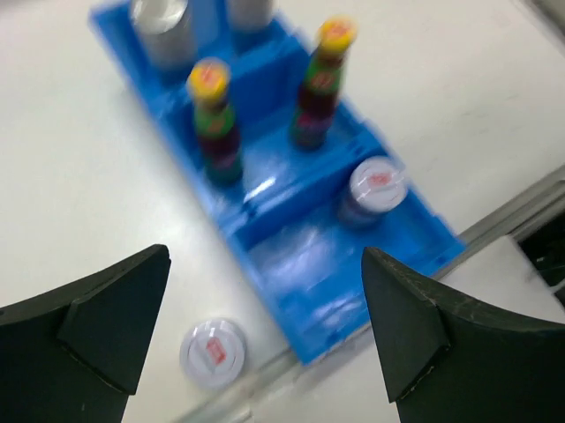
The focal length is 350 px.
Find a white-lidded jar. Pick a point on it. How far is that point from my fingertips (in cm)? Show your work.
Where the fingertips would meet: at (263, 253), depth ≈ 14.9 cm
White-lidded jar: at (377, 189), depth ≈ 37.6 cm
Forward = object depth - fingertip depth = 37.6 - 14.9 = 22.7 cm
Right of the fingertips ≈ 11.6 cm
Down from the fingertips ≈ -4.5 cm
Total distance = sqrt(forward^2 + right^2 + down^2) = sqrt(22.7^2 + 11.6^2 + (-4.5)^2) = 25.9 cm
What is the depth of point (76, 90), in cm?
49.6
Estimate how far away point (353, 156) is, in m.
0.37
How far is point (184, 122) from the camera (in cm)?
40.4
